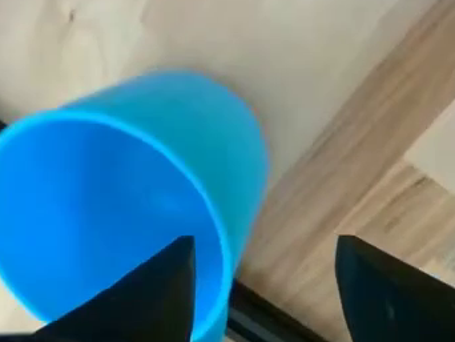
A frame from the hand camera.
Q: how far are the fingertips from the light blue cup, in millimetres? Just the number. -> 112
